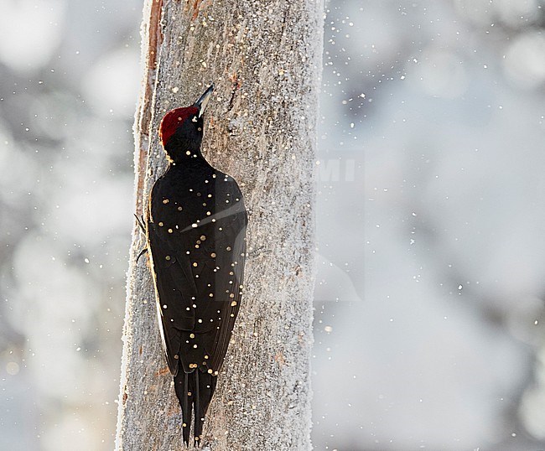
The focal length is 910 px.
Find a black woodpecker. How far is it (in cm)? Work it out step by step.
Location: (195, 261)
Opposite edges: (198, 443), (208, 88)
Size in pixels = √((208 − 198)² + (443 − 88)²) = 355 px
Actual size ≈ 45.5 cm
Distance = focal length × actual size ÷ size in pixels = 910 × 45.5 ÷ 355 = 116.6 cm
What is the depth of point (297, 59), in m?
1.290
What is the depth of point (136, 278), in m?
1.309
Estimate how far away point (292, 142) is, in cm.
127.7
